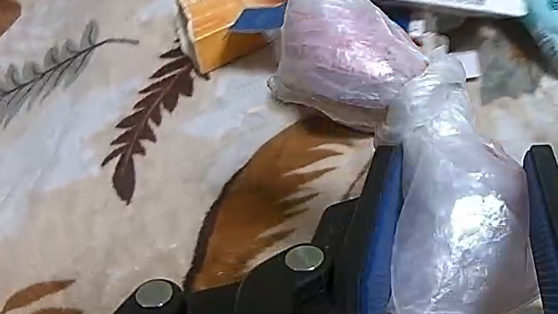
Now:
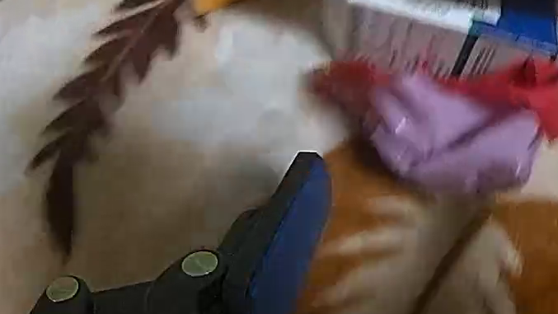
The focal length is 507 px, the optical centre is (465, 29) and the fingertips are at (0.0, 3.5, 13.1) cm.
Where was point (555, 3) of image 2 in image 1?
[409, 12]
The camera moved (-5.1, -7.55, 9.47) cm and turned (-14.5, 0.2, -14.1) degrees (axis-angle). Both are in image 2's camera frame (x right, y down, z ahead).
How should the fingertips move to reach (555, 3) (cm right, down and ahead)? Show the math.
In image 1: (409, 12)
Lens distortion: small
Corrected for the turn = (409, 12) rotated by (14.5, -0.2, 14.1) degrees = (427, -133)
Disparity in y = -133 - 3 = -136 px
Pixels from centre = -133 - 29 = -162 px
Depth = (focal length · move down - pixels from centre · move ahead) / disparity = (507 · (-7.55) - (-162) · 9.47) / (-136) = (-3827.85 - (-1534.14)) / (-136) = -2293.71 / (-136) = 16.9 cm
Right of the camera = (x - centre x) · depth / focal length = (555 - 465) · 16.9 / 507 = 3.0 cm
Down from the camera = (y - centre y) · depth / focal length = (3 - 29) · 16.9 / 507 = -0.9 cm
From the fingertips = (right, down, depth) - fingertips = (3.0, -0.9, 16.9) - (0.0, 3.5, 13.1) = (3.0, -4.4, 3.8) cm
Between the fingers? no
